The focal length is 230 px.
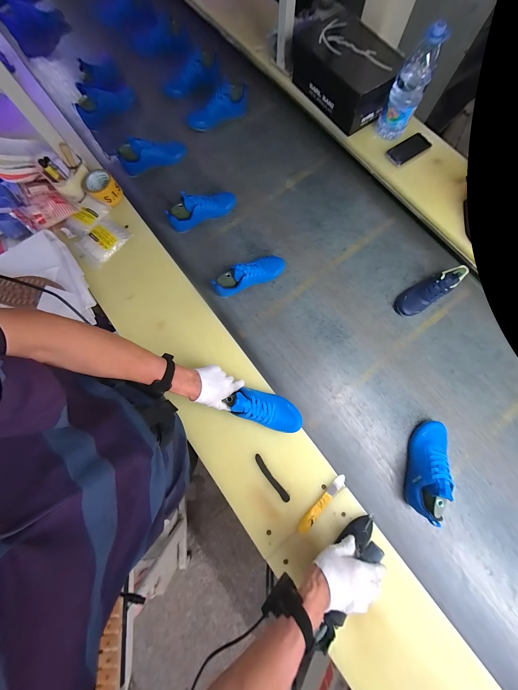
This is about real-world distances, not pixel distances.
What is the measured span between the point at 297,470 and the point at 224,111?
1328 mm

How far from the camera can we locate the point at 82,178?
2.387 feet

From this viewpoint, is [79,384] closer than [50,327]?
No

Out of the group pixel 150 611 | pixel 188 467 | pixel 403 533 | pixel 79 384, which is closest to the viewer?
pixel 79 384

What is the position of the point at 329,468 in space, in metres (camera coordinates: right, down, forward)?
(0.187, 0.328, 0.600)

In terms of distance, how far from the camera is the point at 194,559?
1.20 m

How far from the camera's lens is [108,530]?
24.3 centimetres

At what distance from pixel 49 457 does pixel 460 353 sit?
3.274ft

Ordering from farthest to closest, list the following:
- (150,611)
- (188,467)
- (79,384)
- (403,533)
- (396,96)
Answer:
(150,611) → (396,96) → (403,533) → (188,467) → (79,384)

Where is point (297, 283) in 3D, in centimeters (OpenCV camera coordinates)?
(13.1, -21.3, 77.4)

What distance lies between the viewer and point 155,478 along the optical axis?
1.123ft

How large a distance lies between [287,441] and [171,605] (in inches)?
52.69

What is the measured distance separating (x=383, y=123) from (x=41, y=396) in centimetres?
129.9

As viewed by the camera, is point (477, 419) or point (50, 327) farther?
point (477, 419)

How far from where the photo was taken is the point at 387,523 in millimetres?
615

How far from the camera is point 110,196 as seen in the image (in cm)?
73.0

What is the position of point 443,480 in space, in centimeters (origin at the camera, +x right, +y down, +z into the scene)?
(46.5, 34.0, 56.9)

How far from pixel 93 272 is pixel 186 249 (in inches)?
11.69

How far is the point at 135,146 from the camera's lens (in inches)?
30.09

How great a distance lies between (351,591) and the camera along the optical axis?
0.41 metres

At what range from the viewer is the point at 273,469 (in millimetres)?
607

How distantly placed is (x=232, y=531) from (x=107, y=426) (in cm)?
129.0

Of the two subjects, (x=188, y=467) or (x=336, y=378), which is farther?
(x=336, y=378)
